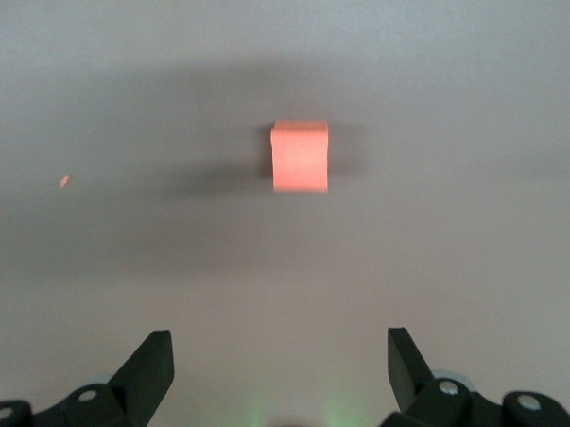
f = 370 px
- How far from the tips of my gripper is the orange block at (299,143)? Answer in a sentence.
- The fingertips are 0.251 m from the orange block at (299,143).
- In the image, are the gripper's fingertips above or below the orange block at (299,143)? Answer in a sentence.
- In the image, the gripper's fingertips are below the orange block at (299,143).
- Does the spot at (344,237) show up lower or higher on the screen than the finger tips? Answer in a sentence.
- The spot at (344,237) is higher in the 2D image.
